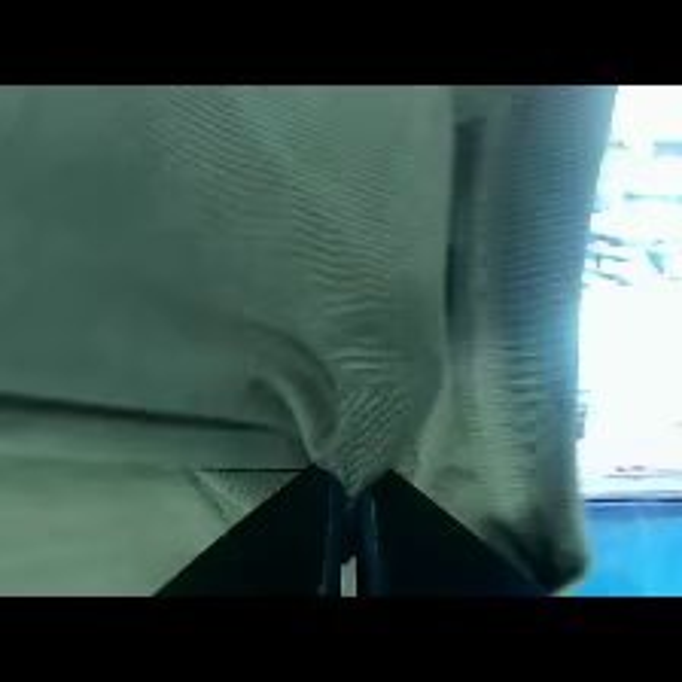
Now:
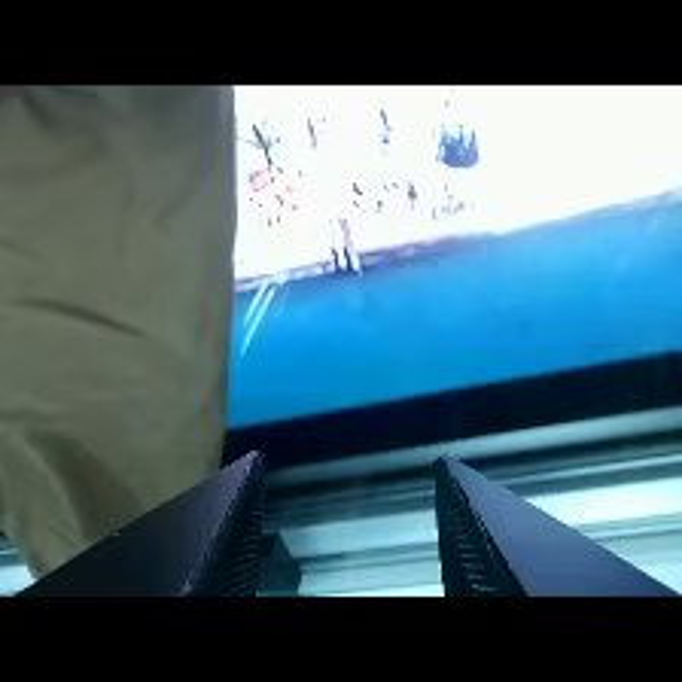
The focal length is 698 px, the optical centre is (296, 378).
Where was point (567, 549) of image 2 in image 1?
on the gripper
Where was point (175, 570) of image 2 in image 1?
on the gripper
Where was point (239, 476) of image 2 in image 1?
on the gripper
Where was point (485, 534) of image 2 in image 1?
on the gripper
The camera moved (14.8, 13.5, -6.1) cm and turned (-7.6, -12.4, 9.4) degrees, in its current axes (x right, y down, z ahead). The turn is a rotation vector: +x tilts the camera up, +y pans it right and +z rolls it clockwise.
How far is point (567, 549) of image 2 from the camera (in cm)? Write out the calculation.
Same point in image 1: it moves with the camera, so can't triangulate
Estimated depth ≈ 11.9 cm
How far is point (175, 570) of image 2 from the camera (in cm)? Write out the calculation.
Same point in image 1: it moves with the camera, so can't triangulate
Estimated depth ≈ 11.6 cm
